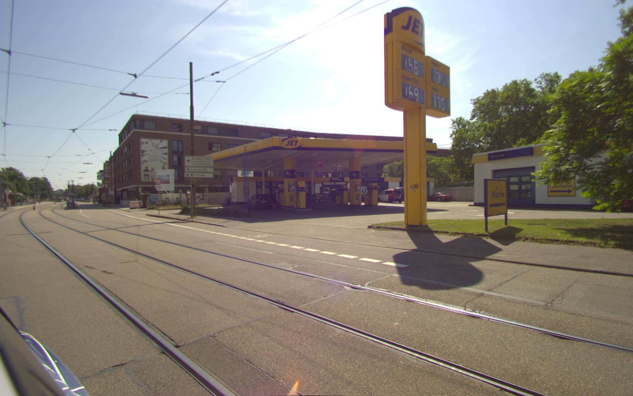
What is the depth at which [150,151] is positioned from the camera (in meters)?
65.4

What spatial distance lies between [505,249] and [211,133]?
70.5 m

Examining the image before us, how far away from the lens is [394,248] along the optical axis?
939cm

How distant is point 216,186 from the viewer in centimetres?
7188

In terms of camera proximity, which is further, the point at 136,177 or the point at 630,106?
the point at 136,177

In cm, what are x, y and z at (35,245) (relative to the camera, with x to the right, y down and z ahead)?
(-996, 169, 1184)

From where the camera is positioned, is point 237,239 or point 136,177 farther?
point 136,177

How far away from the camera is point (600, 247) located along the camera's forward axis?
8098 millimetres

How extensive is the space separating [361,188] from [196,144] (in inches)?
1909

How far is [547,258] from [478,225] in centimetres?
484

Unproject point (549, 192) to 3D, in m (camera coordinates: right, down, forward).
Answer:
(16.74, -0.26, 23.10)

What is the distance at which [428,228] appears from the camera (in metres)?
12.1

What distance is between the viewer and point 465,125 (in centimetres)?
5885

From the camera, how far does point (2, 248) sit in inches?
427

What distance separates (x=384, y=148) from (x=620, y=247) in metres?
19.7

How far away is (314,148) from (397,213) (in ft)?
25.1

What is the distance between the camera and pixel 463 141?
187 feet

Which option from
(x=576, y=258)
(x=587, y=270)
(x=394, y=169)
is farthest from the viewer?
(x=394, y=169)

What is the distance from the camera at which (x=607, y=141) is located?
9945 mm

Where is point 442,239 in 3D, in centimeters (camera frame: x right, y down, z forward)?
(415, 131, 1042)

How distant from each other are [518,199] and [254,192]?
96.0 ft

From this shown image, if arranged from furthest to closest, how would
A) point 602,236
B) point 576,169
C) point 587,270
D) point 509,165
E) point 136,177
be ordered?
point 136,177, point 509,165, point 576,169, point 602,236, point 587,270

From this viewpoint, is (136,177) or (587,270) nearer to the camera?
(587,270)
